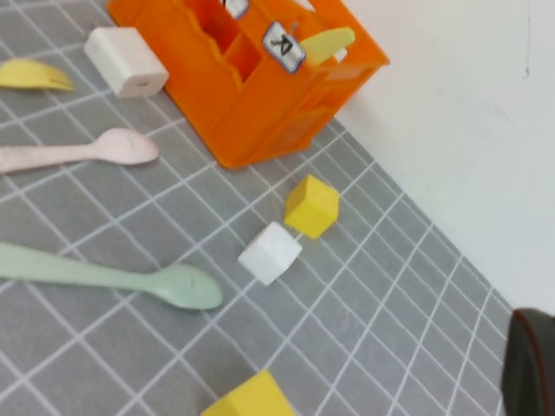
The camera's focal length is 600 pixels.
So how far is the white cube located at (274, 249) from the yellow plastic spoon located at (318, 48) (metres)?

0.154 meters.

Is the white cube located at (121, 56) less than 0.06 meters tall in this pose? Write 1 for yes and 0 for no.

1

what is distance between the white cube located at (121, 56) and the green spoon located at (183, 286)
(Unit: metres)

0.206 meters.

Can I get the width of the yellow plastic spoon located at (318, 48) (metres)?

0.020 meters.

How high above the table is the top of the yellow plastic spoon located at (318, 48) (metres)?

0.172 meters.

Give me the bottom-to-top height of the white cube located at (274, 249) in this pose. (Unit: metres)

0.030 meters.

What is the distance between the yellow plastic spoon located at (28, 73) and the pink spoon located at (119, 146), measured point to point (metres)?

0.081 meters.

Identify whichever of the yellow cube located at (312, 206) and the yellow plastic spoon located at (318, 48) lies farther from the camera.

The yellow cube.

